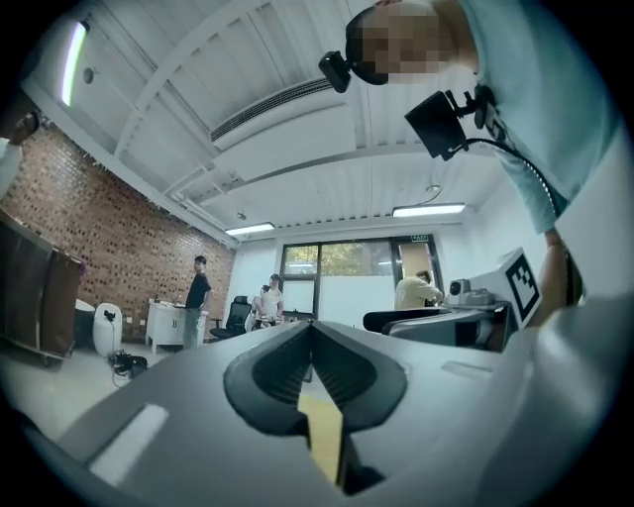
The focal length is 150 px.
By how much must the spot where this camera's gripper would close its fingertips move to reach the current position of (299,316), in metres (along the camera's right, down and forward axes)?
(-0.336, 1.391, 3.037)

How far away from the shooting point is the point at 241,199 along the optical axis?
8.904 feet

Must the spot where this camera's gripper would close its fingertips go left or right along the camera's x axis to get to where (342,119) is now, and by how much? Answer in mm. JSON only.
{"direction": "right", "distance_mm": 242}

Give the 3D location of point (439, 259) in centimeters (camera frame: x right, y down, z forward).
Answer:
(263.1, 18.4, 262.4)

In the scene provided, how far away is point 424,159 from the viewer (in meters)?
1.62

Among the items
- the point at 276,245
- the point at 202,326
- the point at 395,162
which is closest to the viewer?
the point at 395,162

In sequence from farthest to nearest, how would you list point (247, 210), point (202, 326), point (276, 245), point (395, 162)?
point (276, 245)
point (247, 210)
point (202, 326)
point (395, 162)

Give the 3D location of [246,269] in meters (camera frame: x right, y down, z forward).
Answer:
(-1.834, 0.501, 3.804)

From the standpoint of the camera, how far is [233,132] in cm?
115.8

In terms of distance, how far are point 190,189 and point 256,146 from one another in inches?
82.78

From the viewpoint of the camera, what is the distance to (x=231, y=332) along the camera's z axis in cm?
241.6

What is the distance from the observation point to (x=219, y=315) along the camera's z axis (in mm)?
3272

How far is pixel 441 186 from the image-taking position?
197.9 cm

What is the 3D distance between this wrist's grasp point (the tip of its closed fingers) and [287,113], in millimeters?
1645

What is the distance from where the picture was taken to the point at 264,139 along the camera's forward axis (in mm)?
1269

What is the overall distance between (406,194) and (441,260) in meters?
1.59

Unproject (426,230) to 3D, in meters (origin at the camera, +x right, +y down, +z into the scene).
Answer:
(2.459, -0.463, 2.831)

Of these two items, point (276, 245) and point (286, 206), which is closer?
point (286, 206)

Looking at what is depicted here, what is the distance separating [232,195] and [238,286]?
2.33m

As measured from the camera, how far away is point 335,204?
2.78m

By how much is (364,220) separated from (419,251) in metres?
1.43

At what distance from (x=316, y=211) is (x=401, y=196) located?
165.6 centimetres

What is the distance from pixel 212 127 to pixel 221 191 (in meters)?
1.03

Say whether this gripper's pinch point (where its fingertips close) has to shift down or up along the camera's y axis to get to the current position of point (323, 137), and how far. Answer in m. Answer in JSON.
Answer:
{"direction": "up", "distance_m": 1.174}

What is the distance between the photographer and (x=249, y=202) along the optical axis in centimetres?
279.8

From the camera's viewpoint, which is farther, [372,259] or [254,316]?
[372,259]

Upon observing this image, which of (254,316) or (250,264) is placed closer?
(254,316)
